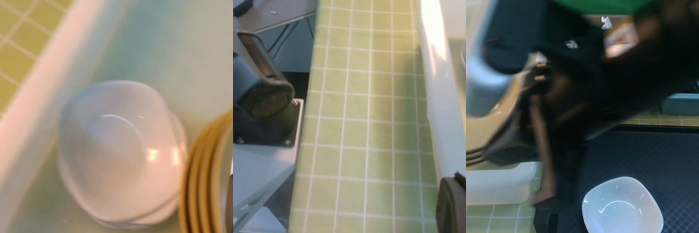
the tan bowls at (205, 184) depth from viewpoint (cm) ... 27.4
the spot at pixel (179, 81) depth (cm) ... 42.6
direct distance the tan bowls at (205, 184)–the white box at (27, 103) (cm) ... 16.1
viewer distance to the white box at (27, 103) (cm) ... 22.2
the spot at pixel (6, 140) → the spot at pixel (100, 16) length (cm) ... 13.3
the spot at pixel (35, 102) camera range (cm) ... 22.5
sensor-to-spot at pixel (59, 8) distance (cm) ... 40.8
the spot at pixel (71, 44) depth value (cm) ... 25.3
